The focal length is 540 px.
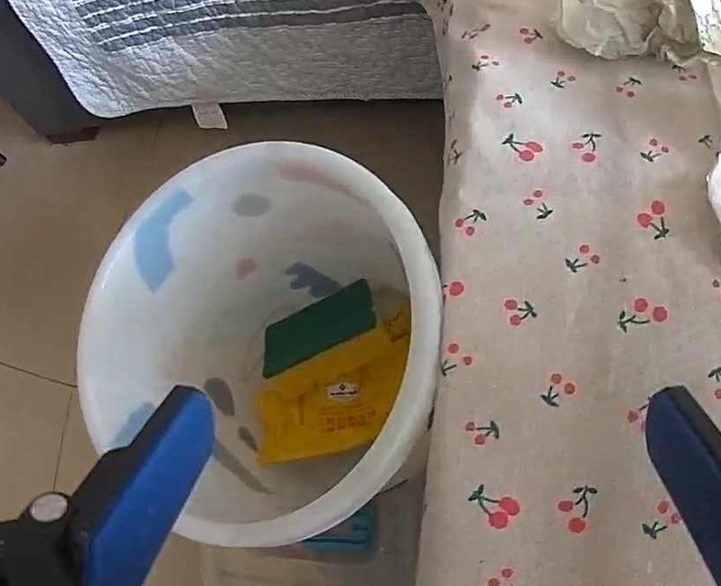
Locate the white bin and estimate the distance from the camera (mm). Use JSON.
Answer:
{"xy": [163, 263], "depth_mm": 295}

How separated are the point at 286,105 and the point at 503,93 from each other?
477 mm

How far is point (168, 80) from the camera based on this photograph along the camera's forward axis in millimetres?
577

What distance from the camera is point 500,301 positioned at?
20.3 cm

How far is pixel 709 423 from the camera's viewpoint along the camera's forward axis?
83mm

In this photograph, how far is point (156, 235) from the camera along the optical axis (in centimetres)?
28.1

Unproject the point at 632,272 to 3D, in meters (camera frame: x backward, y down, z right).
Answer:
(-0.188, -0.007, 0.104)

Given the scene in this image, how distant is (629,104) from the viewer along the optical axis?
0.214 metres

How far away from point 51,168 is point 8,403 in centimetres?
40.4

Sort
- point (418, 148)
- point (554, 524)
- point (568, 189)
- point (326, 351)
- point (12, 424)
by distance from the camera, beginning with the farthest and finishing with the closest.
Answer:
point (12, 424)
point (418, 148)
point (326, 351)
point (568, 189)
point (554, 524)

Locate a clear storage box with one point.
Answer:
(312, 577)

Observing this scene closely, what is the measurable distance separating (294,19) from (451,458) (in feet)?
1.423

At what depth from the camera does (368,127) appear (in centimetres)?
61.7

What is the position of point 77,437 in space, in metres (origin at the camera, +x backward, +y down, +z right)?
(-0.600, 0.188, -0.362)

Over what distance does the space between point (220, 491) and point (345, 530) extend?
0.134 metres

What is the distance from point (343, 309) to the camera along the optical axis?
369 mm

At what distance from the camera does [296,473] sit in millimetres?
351

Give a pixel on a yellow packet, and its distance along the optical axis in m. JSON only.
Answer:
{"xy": [329, 403], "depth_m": 0.376}

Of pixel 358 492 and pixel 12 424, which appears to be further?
pixel 12 424

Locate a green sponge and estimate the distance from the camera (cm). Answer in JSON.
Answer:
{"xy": [321, 328], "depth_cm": 36.8}

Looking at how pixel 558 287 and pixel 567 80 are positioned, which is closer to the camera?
pixel 558 287
